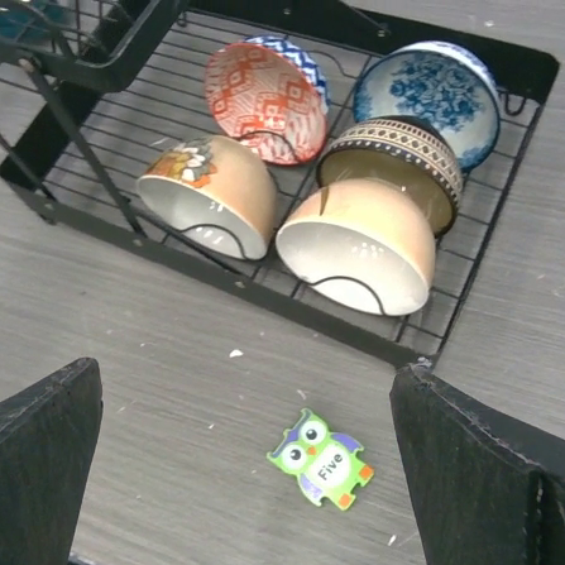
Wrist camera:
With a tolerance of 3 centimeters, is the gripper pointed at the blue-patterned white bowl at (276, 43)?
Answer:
No.
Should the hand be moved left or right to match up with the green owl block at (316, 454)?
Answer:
Right for the green owl block at (316, 454).
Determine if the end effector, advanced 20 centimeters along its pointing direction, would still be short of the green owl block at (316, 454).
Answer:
No.
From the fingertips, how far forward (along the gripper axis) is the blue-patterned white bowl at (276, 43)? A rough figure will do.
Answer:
Around 35 centimeters forward.
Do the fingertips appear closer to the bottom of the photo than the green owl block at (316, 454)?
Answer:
No.
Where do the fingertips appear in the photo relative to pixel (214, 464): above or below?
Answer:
In the photo, the fingertips are above pixel (214, 464).
